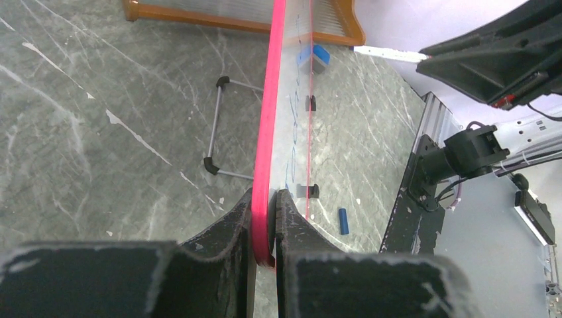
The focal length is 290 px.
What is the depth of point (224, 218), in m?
0.10
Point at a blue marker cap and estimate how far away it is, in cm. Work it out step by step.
Position in the image: (344, 228)
Opposite edges: (342, 208), (344, 233)
Apparent size = √((344 − 342)² + (233 − 208)²) = 25 px
Physical size ≈ 4.0 cm
Depth = focal length × physical size ÷ apparent size = 290 × 4.0 ÷ 25 = 46.4 cm
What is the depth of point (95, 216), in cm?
29.0
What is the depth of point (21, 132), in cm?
28.6
